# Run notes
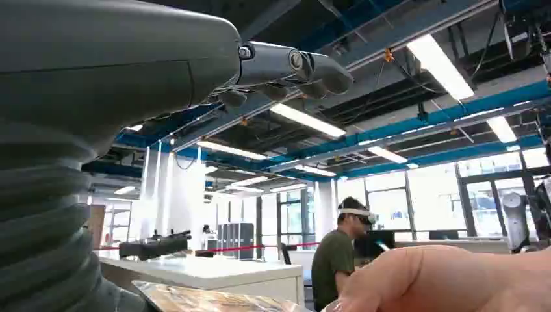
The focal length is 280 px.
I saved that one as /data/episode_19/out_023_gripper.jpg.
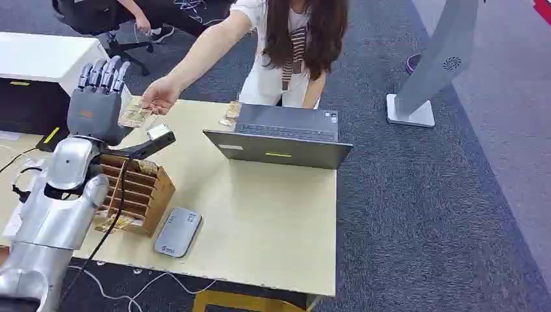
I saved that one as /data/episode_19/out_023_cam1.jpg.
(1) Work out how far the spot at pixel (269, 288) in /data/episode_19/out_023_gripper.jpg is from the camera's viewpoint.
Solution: Approximately 18.9 inches.
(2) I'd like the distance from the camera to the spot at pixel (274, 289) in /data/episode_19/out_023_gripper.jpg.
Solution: Approximately 19.2 inches.
